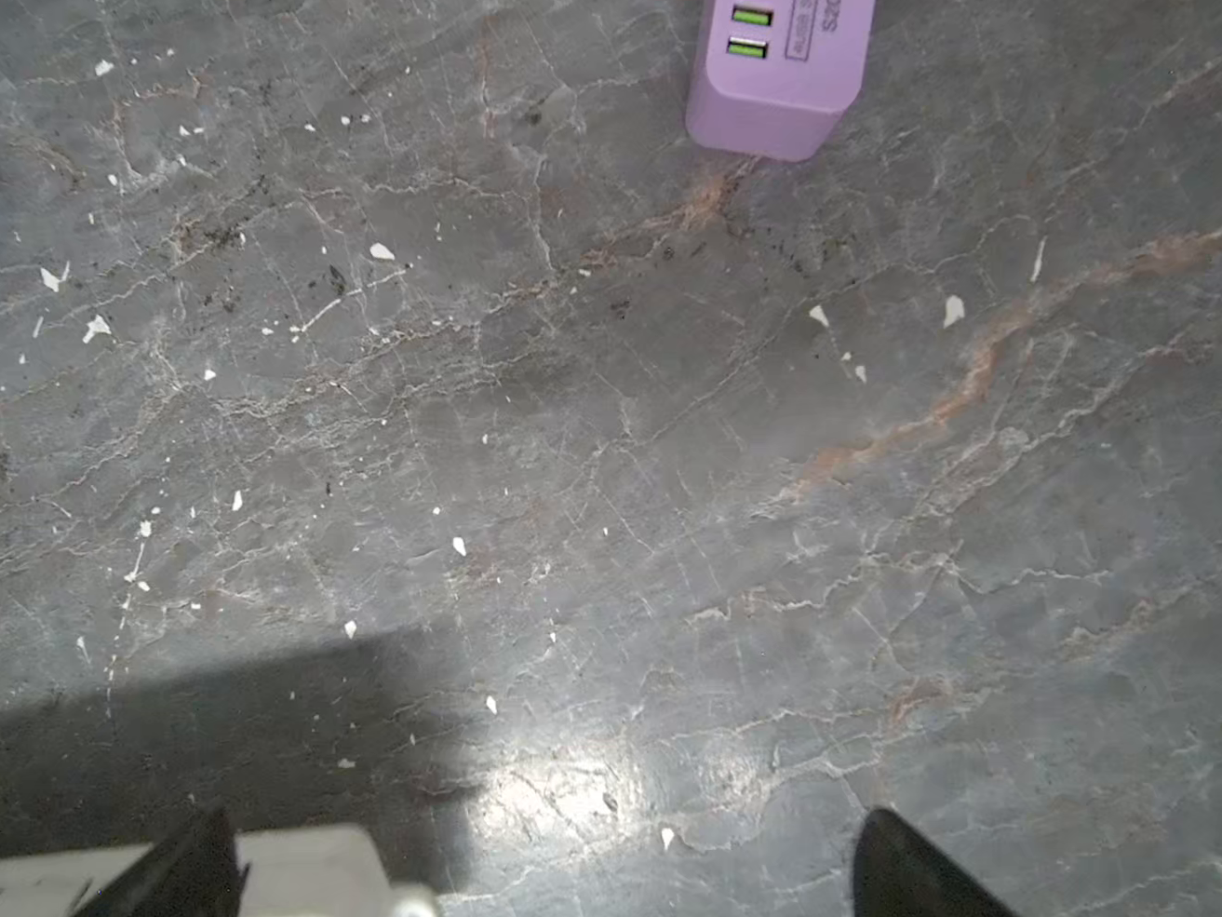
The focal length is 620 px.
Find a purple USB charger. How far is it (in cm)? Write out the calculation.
Location: (781, 46)
Edges: (705, 18), (867, 45)
Apparent size = √((867 - 705)² + (45 - 18)²) = 164 px
True size ≈ 5.0 cm
Depth = focal length × true size / apparent size = 620 × 5.0 / 164 = 18.9 cm
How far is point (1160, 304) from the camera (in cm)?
22.0
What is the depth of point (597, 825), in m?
0.23
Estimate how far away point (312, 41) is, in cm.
22.9
